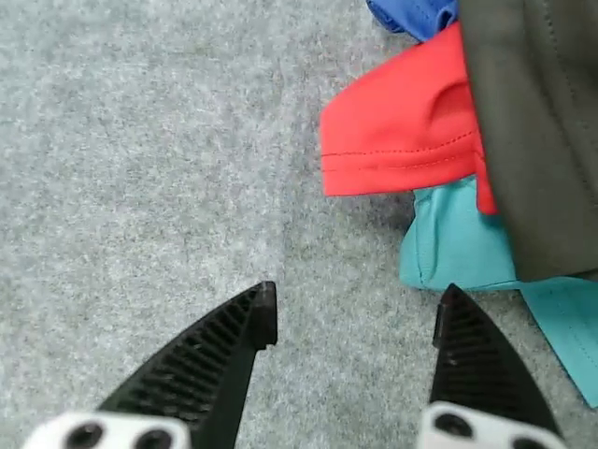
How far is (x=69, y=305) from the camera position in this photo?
21.9 centimetres

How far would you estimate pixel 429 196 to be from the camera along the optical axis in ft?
0.563

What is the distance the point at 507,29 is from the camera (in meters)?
0.139

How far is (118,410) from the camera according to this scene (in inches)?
3.14

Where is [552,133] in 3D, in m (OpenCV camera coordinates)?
(0.085, -0.028, 0.138)

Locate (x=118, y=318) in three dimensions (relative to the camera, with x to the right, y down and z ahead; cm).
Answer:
(-8.6, 4.9, 21.6)

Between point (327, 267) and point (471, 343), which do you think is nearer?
point (471, 343)

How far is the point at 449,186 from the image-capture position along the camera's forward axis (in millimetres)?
168

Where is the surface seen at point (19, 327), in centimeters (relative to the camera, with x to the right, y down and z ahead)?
(-14.0, 5.5, 22.1)

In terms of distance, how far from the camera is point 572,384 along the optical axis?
0.195 metres

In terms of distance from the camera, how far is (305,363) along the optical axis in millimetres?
206

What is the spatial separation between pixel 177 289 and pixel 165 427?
5.69 inches

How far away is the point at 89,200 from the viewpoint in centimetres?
22.1

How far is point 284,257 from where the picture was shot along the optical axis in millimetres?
209

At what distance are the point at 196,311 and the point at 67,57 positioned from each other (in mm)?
150

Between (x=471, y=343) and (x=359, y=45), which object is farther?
(x=359, y=45)

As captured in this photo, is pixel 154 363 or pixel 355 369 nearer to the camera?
pixel 154 363

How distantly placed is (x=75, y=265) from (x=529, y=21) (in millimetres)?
222

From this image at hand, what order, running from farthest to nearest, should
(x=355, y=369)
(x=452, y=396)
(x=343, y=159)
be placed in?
1. (x=355, y=369)
2. (x=343, y=159)
3. (x=452, y=396)

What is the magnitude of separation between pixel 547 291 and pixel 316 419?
122 mm

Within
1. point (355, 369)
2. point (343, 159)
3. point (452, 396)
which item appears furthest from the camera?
point (355, 369)

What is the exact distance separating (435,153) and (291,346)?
11.2cm

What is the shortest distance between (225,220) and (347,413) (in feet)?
0.359
